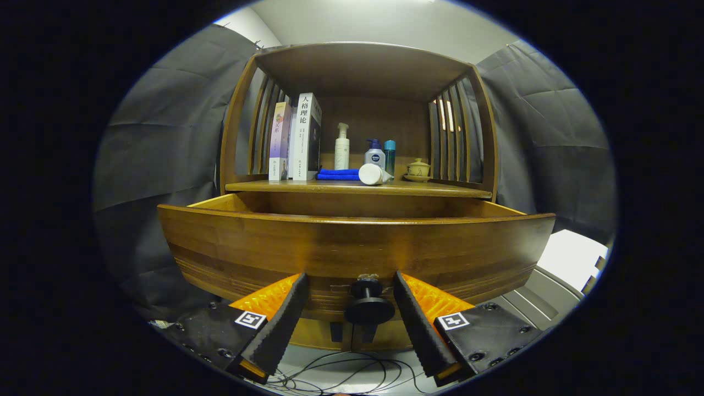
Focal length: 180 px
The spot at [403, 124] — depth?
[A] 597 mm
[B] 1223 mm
A
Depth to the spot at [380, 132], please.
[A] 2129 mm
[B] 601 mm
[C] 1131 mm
B
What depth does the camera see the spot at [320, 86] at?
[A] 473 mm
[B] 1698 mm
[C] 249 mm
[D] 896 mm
A
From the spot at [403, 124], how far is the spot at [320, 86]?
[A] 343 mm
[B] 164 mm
A
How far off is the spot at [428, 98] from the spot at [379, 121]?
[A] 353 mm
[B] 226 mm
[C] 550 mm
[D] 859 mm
B
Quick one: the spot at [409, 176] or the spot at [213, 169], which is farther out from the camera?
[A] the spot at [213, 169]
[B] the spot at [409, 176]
A
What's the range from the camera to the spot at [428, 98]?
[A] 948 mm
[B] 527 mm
B
